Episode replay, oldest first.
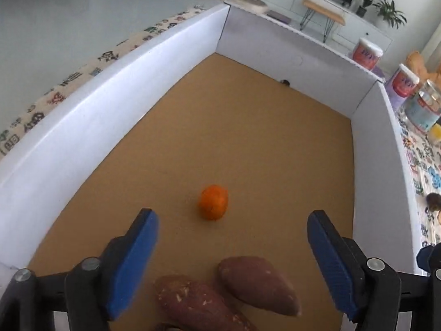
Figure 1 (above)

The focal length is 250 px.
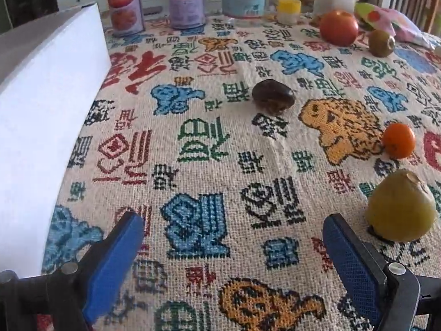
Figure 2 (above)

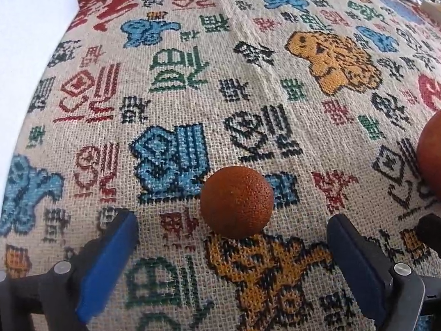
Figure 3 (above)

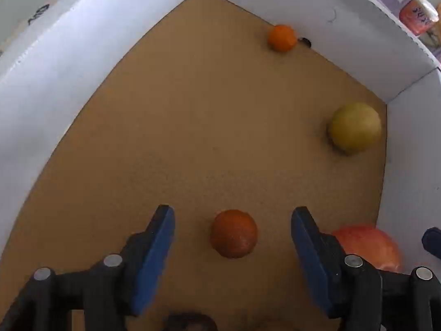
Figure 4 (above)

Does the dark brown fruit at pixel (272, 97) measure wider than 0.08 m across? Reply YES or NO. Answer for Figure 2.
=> NO
